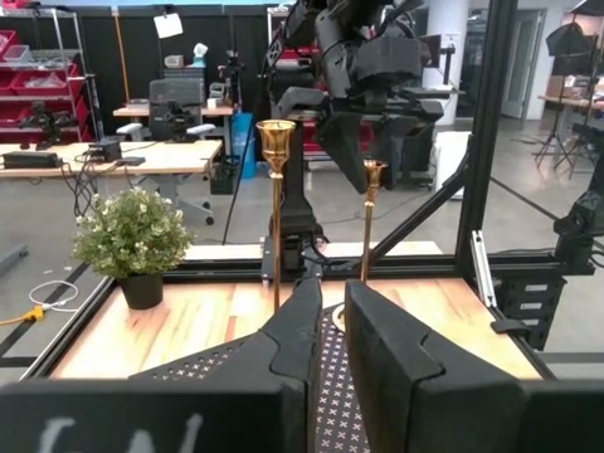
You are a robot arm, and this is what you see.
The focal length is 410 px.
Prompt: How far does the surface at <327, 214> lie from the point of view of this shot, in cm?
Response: Looks like 364.4 cm.

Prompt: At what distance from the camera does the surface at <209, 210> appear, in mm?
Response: 3340 mm.

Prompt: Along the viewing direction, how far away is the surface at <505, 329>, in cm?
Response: Its depth is about 68.1 cm.

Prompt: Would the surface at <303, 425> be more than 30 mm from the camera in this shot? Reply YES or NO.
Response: YES

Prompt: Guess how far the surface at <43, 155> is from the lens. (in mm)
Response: Roughly 2067 mm.

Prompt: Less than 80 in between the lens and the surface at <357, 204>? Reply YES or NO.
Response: NO

